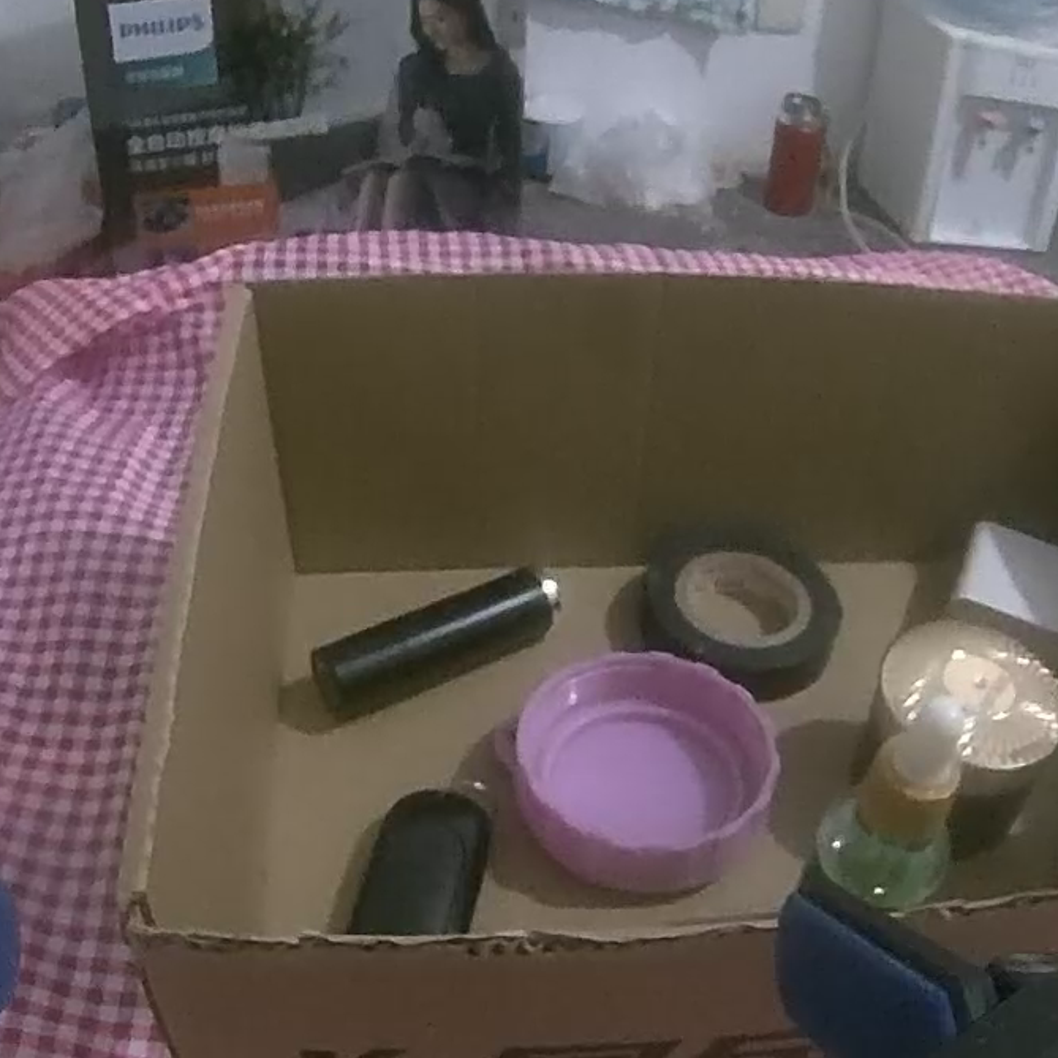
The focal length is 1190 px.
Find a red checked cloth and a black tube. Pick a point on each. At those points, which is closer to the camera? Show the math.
Red checked cloth: at (15, 581), depth ≈ 39.5 cm
Black tube: at (435, 642), depth ≈ 35.3 cm
Compare the depths: 35.3 < 39.5
Closer to the camera: black tube
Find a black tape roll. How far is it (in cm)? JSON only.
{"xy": [744, 604], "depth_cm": 37.6}
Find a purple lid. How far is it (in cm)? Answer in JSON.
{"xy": [639, 772], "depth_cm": 32.5}
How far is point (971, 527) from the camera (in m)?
0.390
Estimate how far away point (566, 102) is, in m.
1.709
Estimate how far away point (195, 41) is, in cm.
102.0
